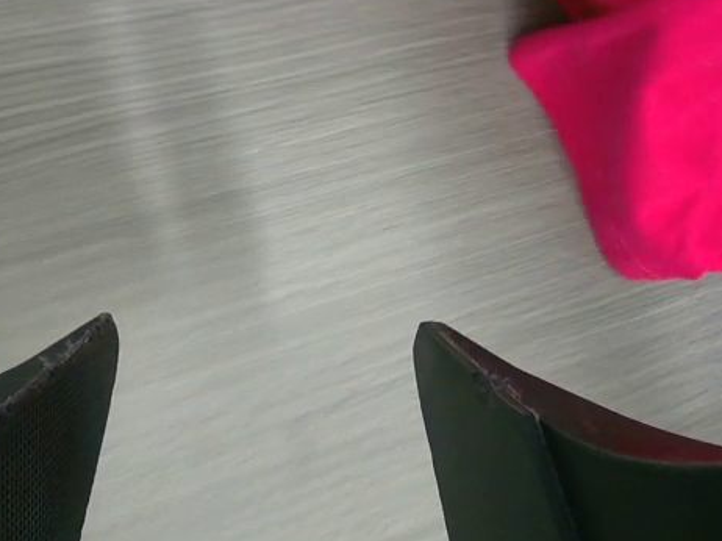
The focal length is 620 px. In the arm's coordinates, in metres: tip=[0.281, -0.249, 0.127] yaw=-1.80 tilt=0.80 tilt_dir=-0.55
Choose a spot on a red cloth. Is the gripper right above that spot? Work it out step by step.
Red cloth: at (660, 89)
Going straight down, the gripper lands at: (187, 267)
Offset right in the image: about 0.188 m
Offset up in the image: about 0.075 m
Image right, in the arm's axes = (cos(yaw), sin(yaw)) = (cos(-1.80), sin(-1.80)) = (-0.227, -0.974)
Image up, in the arm's axes = (-sin(yaw), cos(yaw)) = (0.974, -0.227)
Move = offset right * image right + offset up * image up = 0.188 * (-0.227, -0.974) + 0.075 * (0.974, -0.227) = (0.030, -0.200) m
New position = tip + move = (0.281, -0.249) + (0.030, -0.200) = (0.311, -0.449) m
Length of the move = sqrt(0.030^2 + (-0.200)^2) = 0.202 m
Lined up (within 0.02 m)? 0.202 >= 0.02, so no
